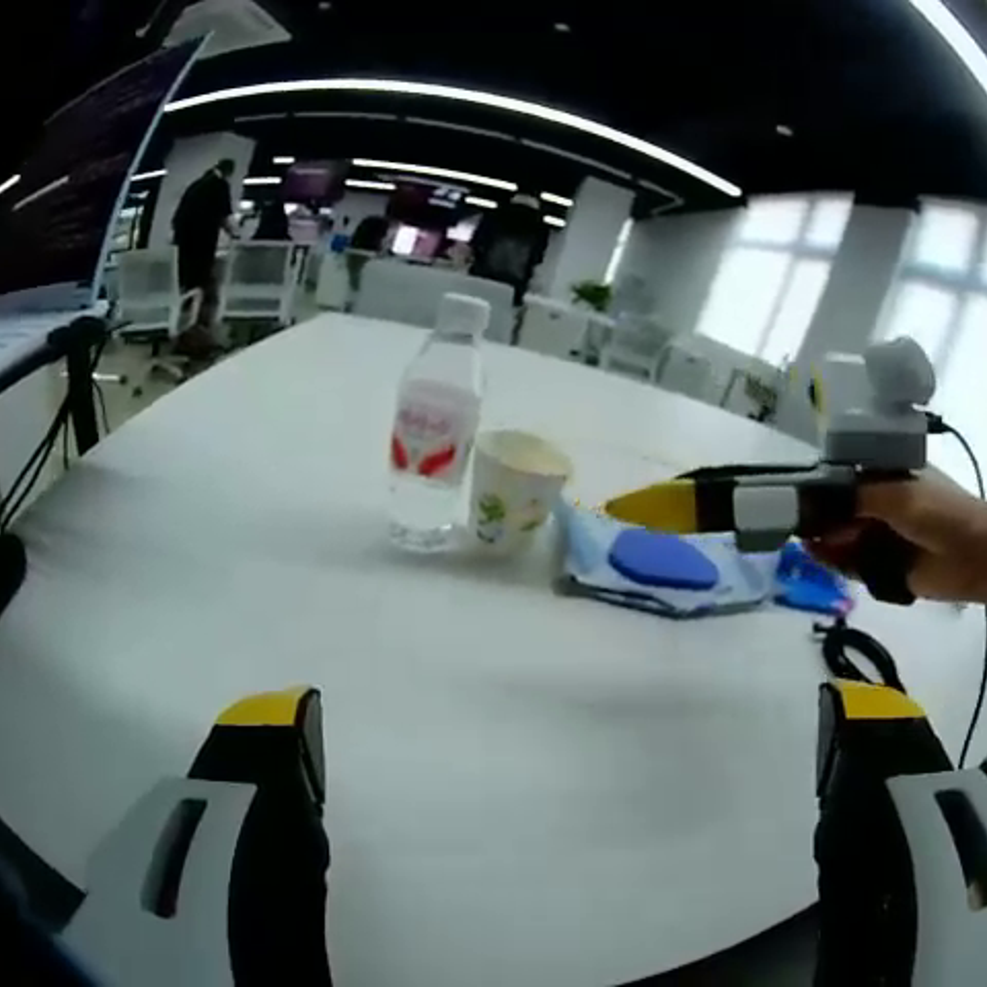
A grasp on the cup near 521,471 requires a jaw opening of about 0.060 m.
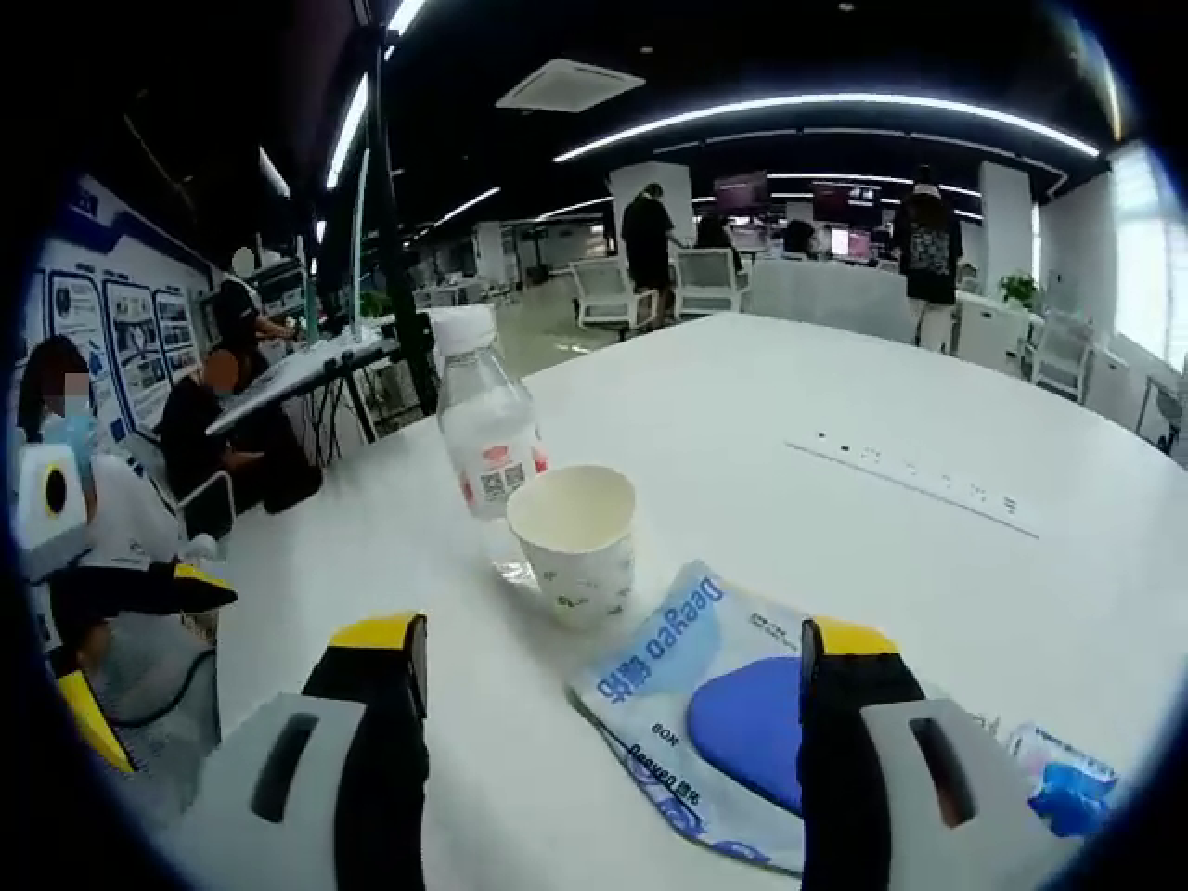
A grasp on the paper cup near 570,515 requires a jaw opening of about 0.051 m.
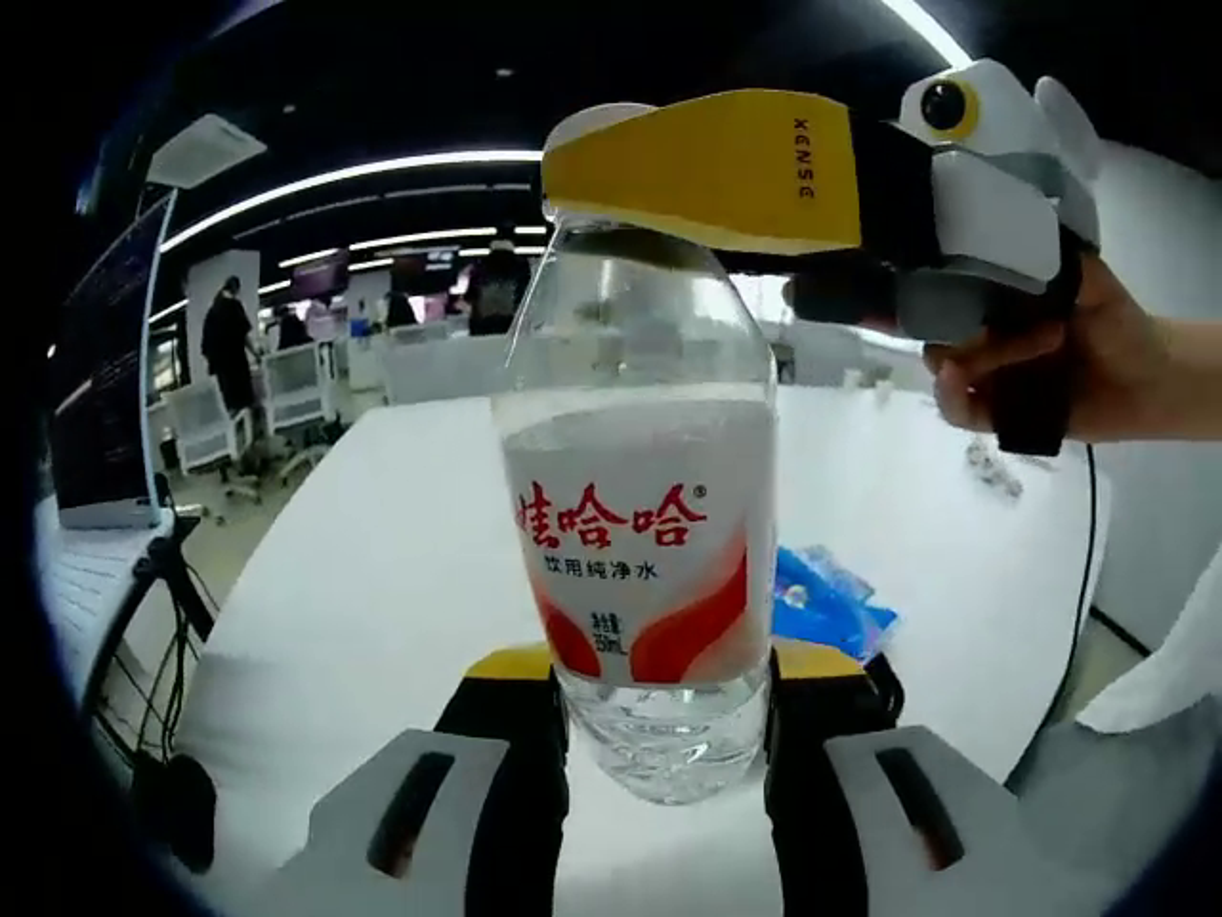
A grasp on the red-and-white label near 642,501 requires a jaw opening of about 0.045 m.
